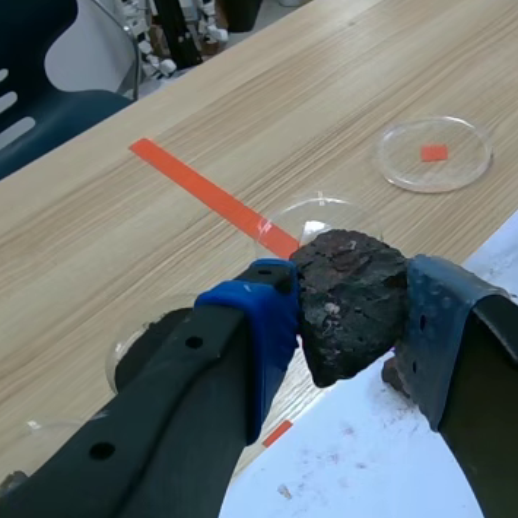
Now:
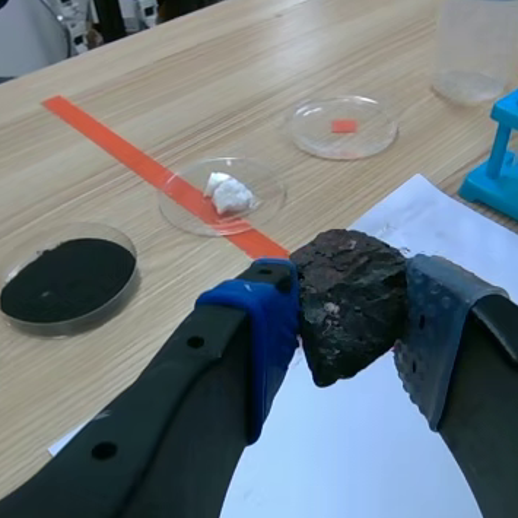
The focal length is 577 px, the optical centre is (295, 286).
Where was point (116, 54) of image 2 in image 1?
[193, 85]
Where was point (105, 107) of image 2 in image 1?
[191, 147]
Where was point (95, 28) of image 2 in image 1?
[155, 22]
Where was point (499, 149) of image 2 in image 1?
out of view
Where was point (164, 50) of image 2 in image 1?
[240, 76]
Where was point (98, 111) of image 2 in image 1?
[184, 153]
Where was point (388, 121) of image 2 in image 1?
[481, 143]
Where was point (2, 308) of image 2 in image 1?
[122, 379]
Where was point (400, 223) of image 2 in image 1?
[505, 267]
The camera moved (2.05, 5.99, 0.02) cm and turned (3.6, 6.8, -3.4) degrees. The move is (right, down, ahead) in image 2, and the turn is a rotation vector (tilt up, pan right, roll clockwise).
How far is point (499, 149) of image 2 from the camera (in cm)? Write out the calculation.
Match in image 1: out of view, so can't triangulate
Depth ≈ 38.8 cm
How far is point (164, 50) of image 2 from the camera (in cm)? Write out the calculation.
Match in image 1: (240, 76)
Lens distortion: small
Corrected for the turn = (240, 76) rotated by (-3.6, -6.8, 3.4) degrees = (183, 108)
Disparity in y = 108 - 50 = 58 px
Pixels from centre = 108 - 286 = -178 px
Depth = (focal length × move down - pixels from centre × move ahead) / disparity = (577 × 5.99 - (-178) × 0.02) / 58 = (3456.23 - (-3.56)) / 58 = 3459.79 / 58 = 59.7 cm
